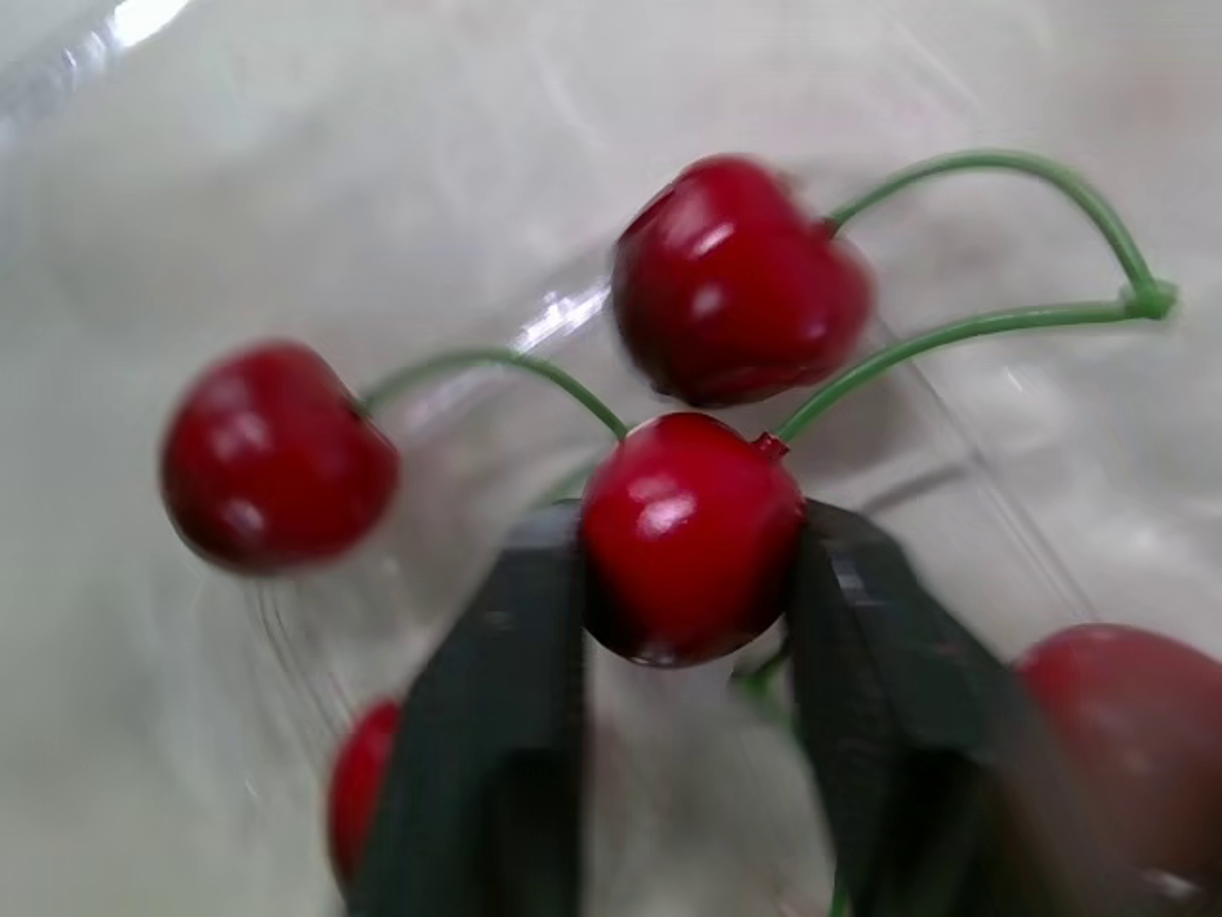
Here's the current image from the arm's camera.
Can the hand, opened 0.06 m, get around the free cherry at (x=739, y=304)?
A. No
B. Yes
B
